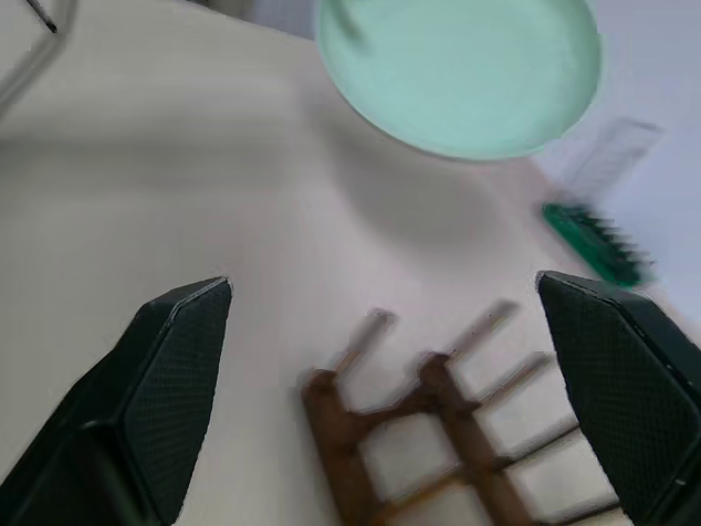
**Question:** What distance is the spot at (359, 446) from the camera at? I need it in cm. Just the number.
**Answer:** 25.0

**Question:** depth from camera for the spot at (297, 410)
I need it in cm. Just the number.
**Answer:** 26.7

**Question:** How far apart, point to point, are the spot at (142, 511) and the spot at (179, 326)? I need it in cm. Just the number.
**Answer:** 2.7

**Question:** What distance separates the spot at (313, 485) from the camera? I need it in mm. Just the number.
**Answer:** 238

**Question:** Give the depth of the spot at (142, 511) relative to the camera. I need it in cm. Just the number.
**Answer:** 6.2

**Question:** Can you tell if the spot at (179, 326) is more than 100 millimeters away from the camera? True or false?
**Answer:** false

